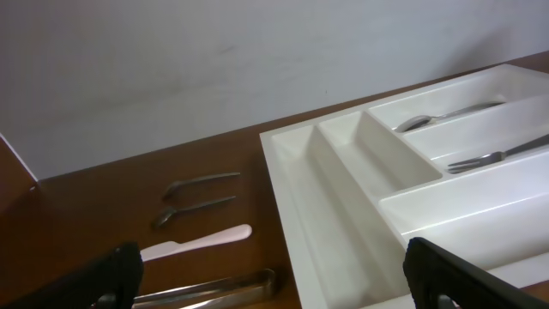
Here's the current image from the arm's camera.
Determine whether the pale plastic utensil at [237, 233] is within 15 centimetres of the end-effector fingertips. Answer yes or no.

no

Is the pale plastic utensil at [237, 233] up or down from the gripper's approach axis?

down

